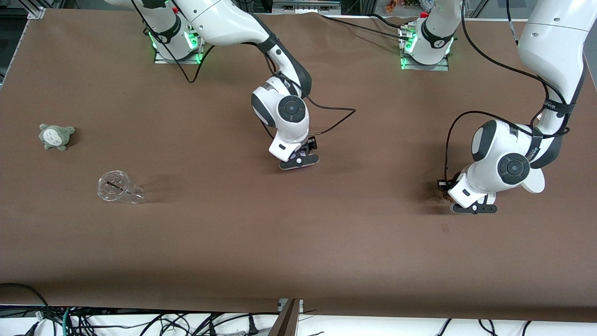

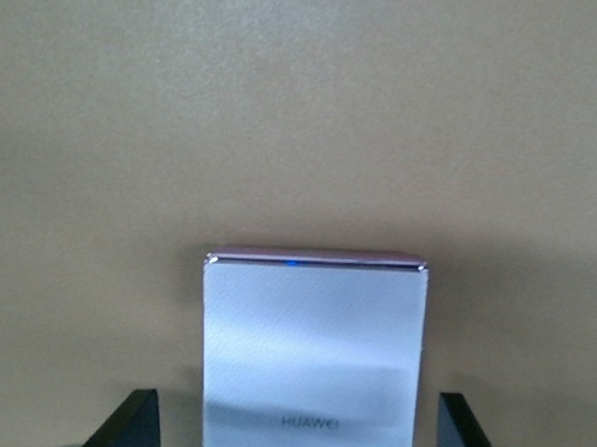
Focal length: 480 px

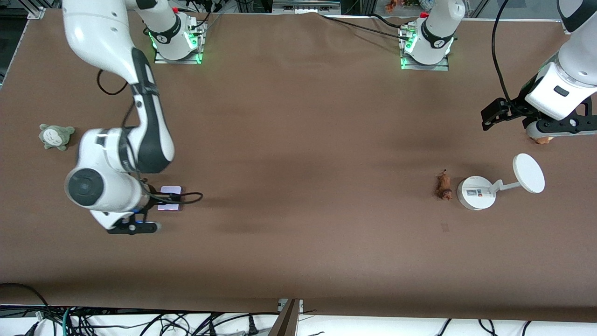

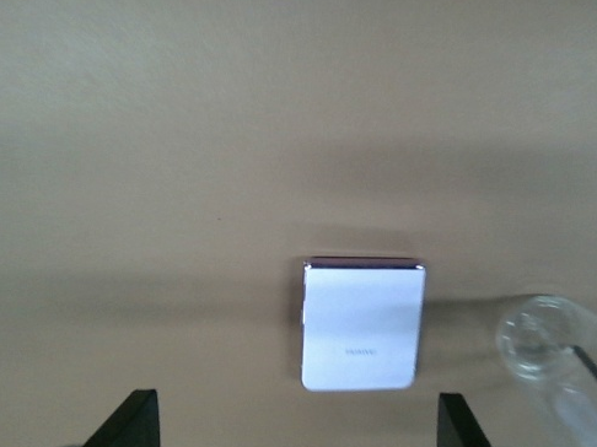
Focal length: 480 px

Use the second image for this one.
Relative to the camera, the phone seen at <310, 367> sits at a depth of 16 cm.
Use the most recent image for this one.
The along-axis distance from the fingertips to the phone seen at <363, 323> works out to 14 cm.
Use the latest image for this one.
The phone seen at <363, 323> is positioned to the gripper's right.
